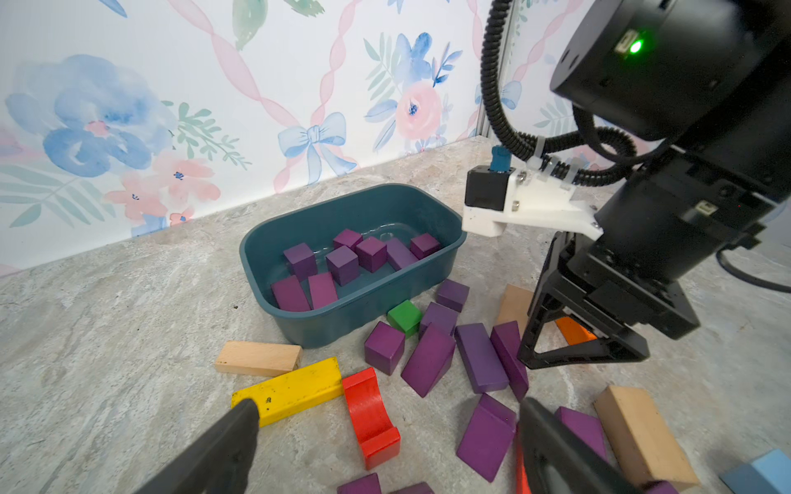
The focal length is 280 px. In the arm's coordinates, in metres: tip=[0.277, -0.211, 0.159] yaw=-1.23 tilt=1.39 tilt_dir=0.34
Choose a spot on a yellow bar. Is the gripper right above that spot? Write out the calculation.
Yellow bar: pixel (291, 392)
Where the gripper would land: below the image
Gap right in the image ≈ -0.085 m
Gap up in the image ≈ 0.072 m
Image right, in the arm's axes = (cos(yaw), sin(yaw)) = (cos(-1.23), sin(-1.23)) = (0.334, -0.942)
Image up, in the arm's axes = (-sin(yaw), cos(yaw)) = (0.942, 0.334)
Move = gap right × image right + gap up × image up = -0.085 × (0.334, -0.942) + 0.072 × (0.942, 0.334) = (0.039, 0.104) m
Target = tip + move = (0.277, -0.211) + (0.039, 0.104) = (0.316, -0.107) m
Distance to move = √(0.039² + 0.104²) = 0.111 m
Lined up (within 0.02 m)? 0.111 ≥ 0.02, so no
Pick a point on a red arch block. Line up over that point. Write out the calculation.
Red arch block: pixel (373, 418)
Where the gripper would land: below the image
Gap right in the image ≈ -0.015 m
Gap up in the image ≈ 0.053 m
Image right, in the arm's axes = (cos(yaw), sin(yaw)) = (cos(-1.23), sin(-1.23)) = (0.334, -0.942)
Image up, in the arm's axes = (-sin(yaw), cos(yaw)) = (0.942, 0.334)
Move = gap right × image right + gap up × image up = -0.015 × (0.334, -0.942) + 0.053 × (0.942, 0.334) = (0.045, 0.032) m
Target = tip + move = (0.277, -0.211) + (0.045, 0.032) = (0.322, -0.179) m
Distance to move = √(0.045² + 0.032²) = 0.055 m
Lined up to begin with (within 0.02 m)? 0.055 ≥ 0.02, so no
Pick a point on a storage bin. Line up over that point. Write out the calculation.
Storage bin: pixel (343, 315)
Where the gripper would land: below the image
Gap right in the image ≈ -0.044 m
Gap up in the image ≈ 0.124 m
Image right, in the arm's axes = (cos(yaw), sin(yaw)) = (cos(-1.23), sin(-1.23)) = (0.334, -0.942)
Image up, in the arm's axes = (-sin(yaw), cos(yaw)) = (0.942, 0.334)
Move = gap right × image right + gap up × image up = -0.044 × (0.334, -0.942) + 0.124 × (0.942, 0.334) = (0.102, 0.083) m
Target = tip + move = (0.277, -0.211) + (0.102, 0.083) = (0.379, -0.128) m
Distance to move = √(0.102² + 0.083²) = 0.132 m
Lined up to begin with (within 0.02 m)? 0.132 ≥ 0.02, so no
